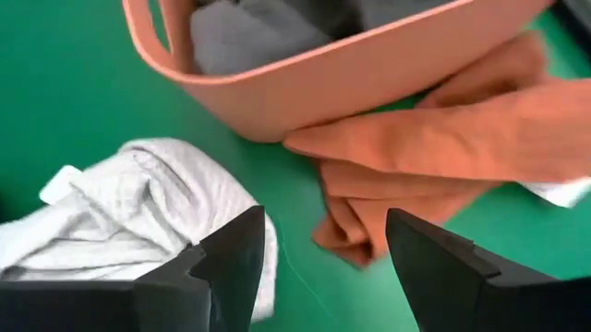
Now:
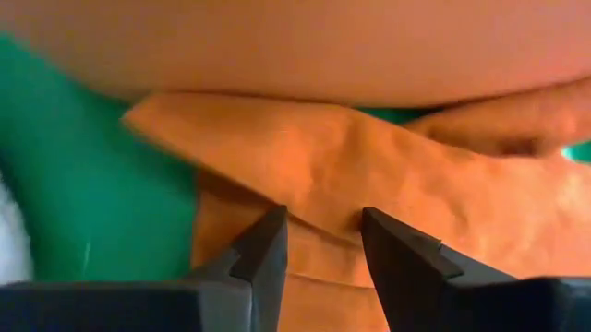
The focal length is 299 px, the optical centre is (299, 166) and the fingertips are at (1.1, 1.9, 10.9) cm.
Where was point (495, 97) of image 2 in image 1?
[473, 63]
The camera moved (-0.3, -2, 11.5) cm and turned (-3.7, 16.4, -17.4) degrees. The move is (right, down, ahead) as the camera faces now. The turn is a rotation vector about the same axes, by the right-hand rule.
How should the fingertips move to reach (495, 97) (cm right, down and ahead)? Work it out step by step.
Same point in image 1: (473, 63)
Lens distortion: small
Without the rotation = (473, 63) rotated by (3.7, -16.4, 17.4) degrees = (398, 94)
Parallax in x = 398 - 495 = -97 px
Pixels from centre = 398 - 299 = 99 px
Depth = (focal length * move right - pixels from centre * move ahead) / parallax = (299 * (-0.3) - 99 * 11.5) / (-97) = (-89.7 - 1138.5) / (-97) = -1228.2 / (-97) = 12.7 cm
Right of the camera = (x - centre x) * depth / focal length = (495 - 299) * 12.7 / 299 = 8.3 cm
Down from the camera = (y - centre y) * depth / focal length = (97 - 166) * 12.7 / 299 = -2.9 cm
From the fingertips = (right, down, depth) - fingertips = (8.3, -2.9, 12.7) - (1.1, 1.9, 10.9) = (7.2, -4.8, 1.8) cm
Between the fingers? no
